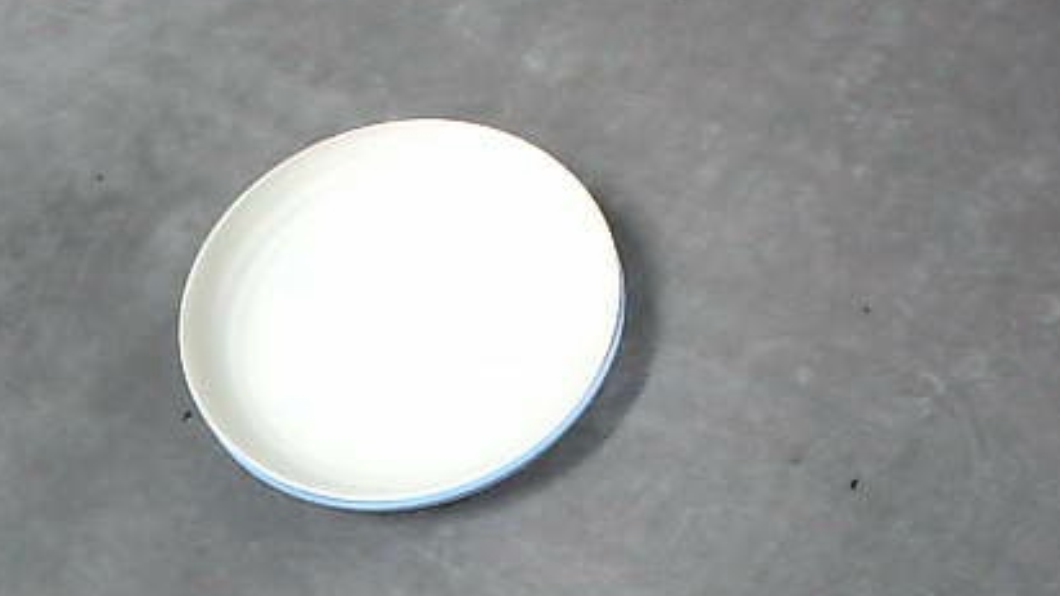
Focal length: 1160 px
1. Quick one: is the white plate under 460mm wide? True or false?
True.
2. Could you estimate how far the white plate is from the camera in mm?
547mm.
